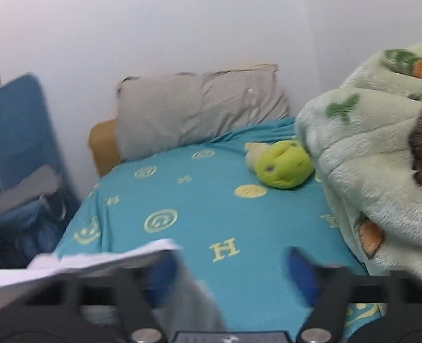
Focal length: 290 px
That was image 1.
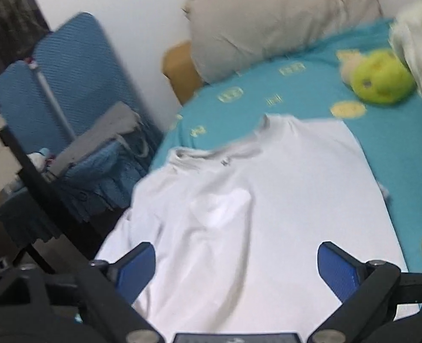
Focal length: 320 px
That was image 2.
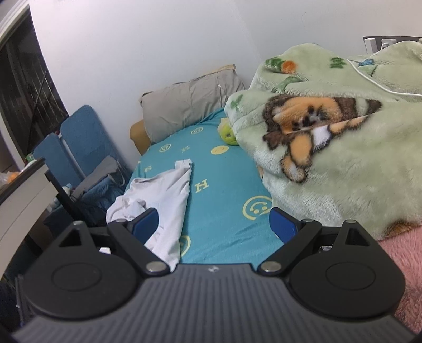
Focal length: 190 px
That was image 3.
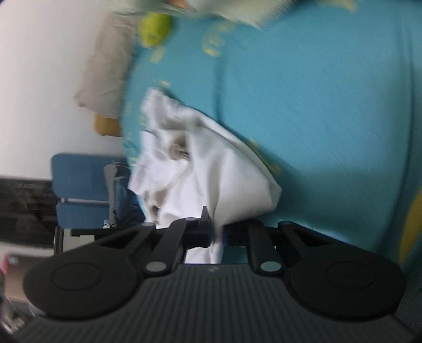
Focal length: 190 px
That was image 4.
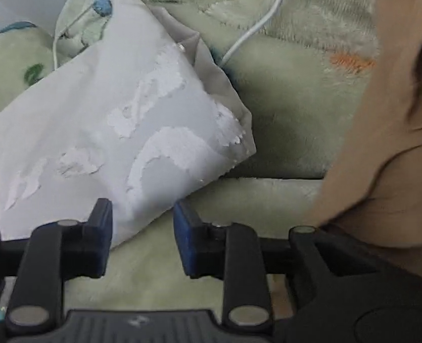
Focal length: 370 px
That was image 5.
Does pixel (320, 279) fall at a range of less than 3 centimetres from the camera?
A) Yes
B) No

B)

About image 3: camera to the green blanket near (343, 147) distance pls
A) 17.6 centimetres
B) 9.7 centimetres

A)

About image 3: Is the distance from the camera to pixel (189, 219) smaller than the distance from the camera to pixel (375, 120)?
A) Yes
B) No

B)

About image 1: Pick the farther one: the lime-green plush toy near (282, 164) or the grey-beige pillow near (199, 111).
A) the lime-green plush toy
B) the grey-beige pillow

B)

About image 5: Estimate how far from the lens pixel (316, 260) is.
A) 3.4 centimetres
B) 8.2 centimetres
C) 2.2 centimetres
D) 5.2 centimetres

B)

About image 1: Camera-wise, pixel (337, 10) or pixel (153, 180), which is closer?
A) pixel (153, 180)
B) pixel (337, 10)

A)

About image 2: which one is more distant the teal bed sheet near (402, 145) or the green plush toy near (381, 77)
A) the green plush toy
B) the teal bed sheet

A)

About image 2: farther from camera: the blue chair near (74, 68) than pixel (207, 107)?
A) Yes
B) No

A)

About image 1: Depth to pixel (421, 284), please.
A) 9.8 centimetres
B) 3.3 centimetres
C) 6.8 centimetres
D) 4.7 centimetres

C)

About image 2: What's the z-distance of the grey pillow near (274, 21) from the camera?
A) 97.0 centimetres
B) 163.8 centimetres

A)

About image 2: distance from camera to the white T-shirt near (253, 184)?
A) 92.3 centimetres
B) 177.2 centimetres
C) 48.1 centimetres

C)

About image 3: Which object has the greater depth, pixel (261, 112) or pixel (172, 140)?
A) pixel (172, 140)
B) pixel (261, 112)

A)

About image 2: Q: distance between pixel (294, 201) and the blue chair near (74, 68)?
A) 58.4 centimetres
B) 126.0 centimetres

B)

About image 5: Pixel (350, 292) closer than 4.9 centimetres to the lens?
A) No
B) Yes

A)

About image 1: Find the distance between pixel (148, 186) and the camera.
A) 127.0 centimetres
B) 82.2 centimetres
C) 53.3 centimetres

B)

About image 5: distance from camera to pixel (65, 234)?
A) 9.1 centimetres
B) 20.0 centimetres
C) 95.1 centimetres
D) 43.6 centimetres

A)

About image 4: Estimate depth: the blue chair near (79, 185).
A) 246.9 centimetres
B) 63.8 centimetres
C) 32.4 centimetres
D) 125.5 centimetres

D)

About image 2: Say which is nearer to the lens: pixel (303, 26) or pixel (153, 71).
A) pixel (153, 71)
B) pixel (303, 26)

B)

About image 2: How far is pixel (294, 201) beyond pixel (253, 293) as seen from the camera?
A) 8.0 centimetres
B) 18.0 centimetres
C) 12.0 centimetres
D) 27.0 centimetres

A)

